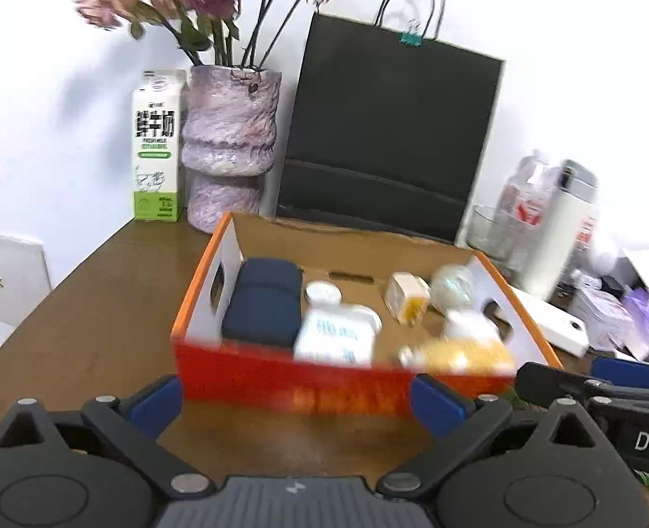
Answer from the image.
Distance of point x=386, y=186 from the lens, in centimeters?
47 centimeters
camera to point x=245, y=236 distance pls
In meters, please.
0.44 meters
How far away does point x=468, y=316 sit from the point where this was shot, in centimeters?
36 centimeters
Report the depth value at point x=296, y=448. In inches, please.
10 inches
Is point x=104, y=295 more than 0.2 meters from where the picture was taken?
Yes
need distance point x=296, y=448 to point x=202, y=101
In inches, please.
16 inches
